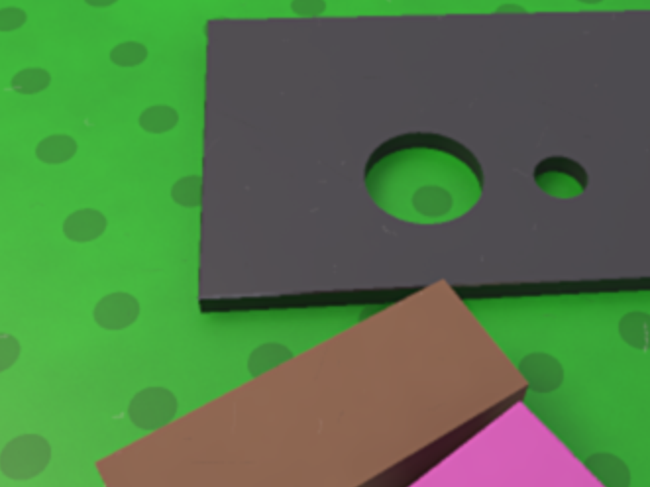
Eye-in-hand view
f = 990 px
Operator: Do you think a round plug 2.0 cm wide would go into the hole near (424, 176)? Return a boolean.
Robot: True
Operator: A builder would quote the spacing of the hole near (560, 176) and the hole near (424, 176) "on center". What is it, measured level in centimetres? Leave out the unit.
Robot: 4.6
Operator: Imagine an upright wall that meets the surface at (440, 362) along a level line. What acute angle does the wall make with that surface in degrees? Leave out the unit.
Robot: 90
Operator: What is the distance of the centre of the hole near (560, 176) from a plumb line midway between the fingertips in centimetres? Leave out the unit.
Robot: 19.0
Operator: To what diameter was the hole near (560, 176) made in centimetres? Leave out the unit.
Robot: 1.8
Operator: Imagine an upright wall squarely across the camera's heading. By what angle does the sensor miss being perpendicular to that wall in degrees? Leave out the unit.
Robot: 37
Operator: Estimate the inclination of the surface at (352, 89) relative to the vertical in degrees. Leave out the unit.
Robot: 90
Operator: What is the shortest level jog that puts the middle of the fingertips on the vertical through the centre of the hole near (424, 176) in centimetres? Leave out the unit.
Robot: 18.0
